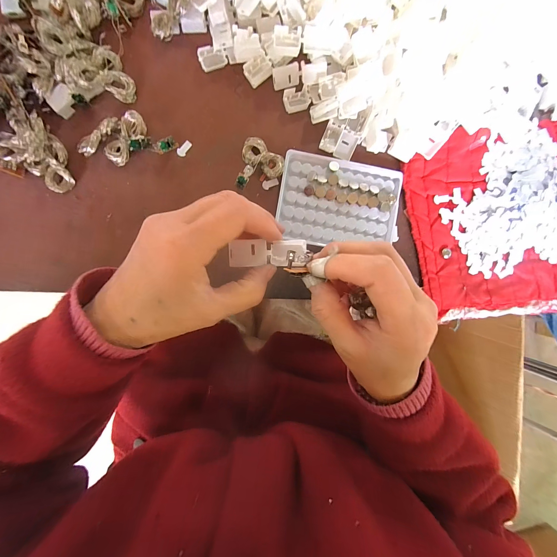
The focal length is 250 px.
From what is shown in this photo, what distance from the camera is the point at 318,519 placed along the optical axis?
0.553ft

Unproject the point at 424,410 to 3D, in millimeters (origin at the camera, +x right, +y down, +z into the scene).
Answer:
(108, 98, 188)

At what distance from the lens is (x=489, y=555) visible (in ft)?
0.62

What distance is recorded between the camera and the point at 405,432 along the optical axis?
18.7 centimetres

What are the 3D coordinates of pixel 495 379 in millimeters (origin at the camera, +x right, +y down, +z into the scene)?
(490, 228, 572)

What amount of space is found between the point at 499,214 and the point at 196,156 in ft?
1.10

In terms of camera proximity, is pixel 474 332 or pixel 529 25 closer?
pixel 529 25

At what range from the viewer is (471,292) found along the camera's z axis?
284mm

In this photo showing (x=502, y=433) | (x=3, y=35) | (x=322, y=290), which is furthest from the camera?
(x=502, y=433)

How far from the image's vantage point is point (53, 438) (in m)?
0.17

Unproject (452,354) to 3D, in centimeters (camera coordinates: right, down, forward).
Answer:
(48.0, 20.8, 69.8)

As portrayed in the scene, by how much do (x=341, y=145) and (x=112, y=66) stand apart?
24.3 cm

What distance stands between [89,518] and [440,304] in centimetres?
35.0

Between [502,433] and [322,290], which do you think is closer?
[322,290]

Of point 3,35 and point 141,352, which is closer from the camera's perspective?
point 141,352

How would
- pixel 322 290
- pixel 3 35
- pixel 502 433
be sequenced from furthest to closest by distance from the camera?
pixel 502 433, pixel 3 35, pixel 322 290

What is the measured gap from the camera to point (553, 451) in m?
1.03

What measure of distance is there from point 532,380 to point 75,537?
57.72 inches

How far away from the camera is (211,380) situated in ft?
1.15

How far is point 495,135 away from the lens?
0.916 feet

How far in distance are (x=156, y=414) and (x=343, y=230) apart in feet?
1.03

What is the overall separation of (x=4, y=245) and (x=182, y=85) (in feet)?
0.81

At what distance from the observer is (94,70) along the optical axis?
0.797 ft
